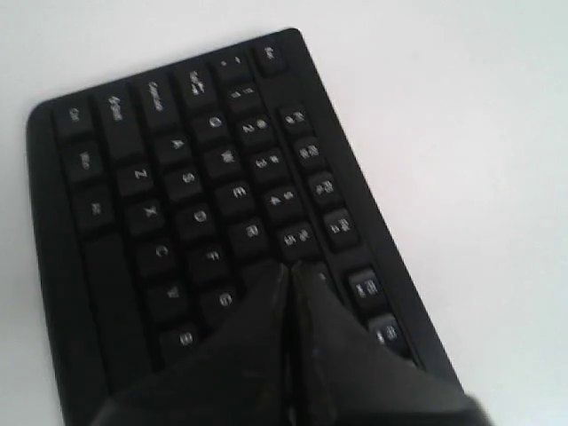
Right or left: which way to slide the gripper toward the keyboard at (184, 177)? Left.
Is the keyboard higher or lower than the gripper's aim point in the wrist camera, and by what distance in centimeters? 1.2 cm up.
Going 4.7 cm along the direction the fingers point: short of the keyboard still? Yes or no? Yes.
